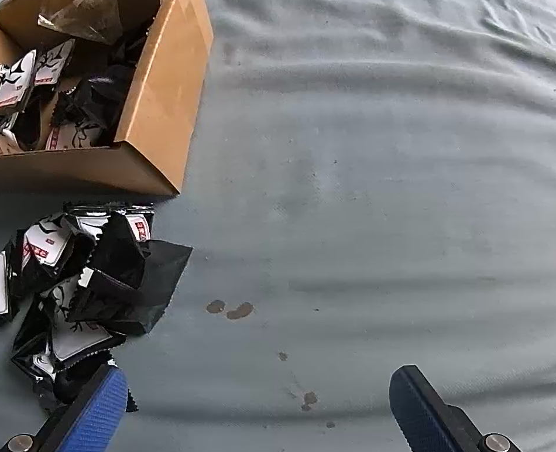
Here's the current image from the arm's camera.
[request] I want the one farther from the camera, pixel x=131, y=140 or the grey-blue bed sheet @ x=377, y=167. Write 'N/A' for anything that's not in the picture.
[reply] the grey-blue bed sheet @ x=377, y=167
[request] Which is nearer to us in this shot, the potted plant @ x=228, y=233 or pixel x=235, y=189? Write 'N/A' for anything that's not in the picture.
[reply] N/A
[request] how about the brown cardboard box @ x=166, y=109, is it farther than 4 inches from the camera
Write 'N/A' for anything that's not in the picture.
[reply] yes
